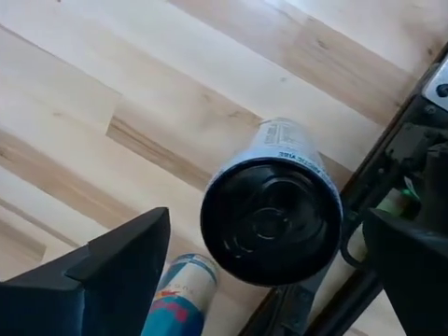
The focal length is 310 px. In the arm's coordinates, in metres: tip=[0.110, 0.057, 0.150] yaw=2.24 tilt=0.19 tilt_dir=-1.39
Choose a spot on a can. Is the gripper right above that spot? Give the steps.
Can: at (273, 205)
Going straight down, the gripper lands at: (268, 215)
Offset right in the image ≈ 0.002 m
Offset up in the image ≈ 0.004 m
Image right, in the arm's axes = (cos(yaw), sin(yaw)) = (cos(2.24), sin(2.24)) = (-0.620, 0.784)
Image up, in the arm's axes = (-sin(yaw), cos(yaw)) = (-0.784, -0.620)
Move = offset right × image right + offset up × image up = 0.002 × (-0.620, 0.784) + 0.004 × (-0.784, -0.620) = (-0.004, -0.001) m
Target = tip + move = (0.110, 0.057) + (-0.004, -0.001) = (0.106, 0.056) m
Length of the move = √((-0.004)² + (-0.001)²) = 0.004 m
Lined up (within 0.02 m)? 0.004 < 0.02, so yes
